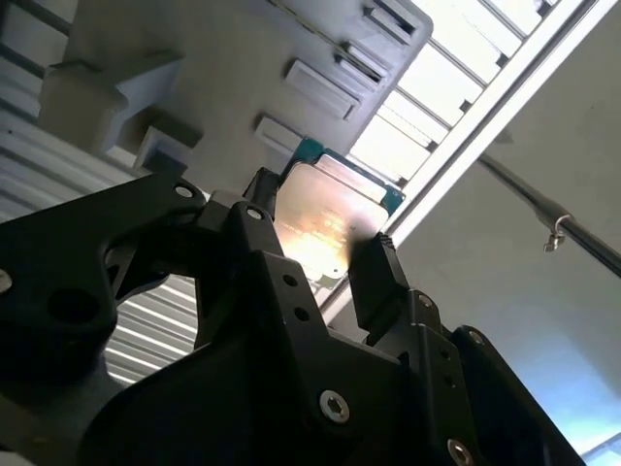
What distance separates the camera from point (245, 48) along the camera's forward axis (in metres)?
0.28

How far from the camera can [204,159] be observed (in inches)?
12.54

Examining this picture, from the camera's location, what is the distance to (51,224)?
0.07 meters

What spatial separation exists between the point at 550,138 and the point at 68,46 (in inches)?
51.22

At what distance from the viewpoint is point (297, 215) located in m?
0.14

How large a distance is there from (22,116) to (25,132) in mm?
13

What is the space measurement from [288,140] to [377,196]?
0.583 feet

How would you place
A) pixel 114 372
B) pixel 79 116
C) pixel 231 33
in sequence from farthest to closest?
pixel 114 372 → pixel 231 33 → pixel 79 116

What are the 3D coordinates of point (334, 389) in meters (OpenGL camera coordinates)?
(0.004, -0.027, -0.065)

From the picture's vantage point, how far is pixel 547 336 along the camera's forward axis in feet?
5.37

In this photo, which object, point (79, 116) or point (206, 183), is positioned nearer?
point (79, 116)

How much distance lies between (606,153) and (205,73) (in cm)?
138.9

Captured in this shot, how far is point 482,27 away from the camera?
28.0cm

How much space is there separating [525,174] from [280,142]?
3.911 feet

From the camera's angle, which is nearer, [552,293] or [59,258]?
[59,258]

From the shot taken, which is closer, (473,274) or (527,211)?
(527,211)

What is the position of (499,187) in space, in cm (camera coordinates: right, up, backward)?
(62.8, 14.7, -126.5)

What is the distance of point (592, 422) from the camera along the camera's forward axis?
6.555 feet

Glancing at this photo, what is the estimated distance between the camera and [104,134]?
169 millimetres

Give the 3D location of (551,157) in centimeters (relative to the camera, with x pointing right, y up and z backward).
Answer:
(77.1, 23.8, -121.2)

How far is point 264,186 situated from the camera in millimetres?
134

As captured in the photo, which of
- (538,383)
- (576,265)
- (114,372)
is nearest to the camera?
(114,372)

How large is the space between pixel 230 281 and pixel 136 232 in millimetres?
25
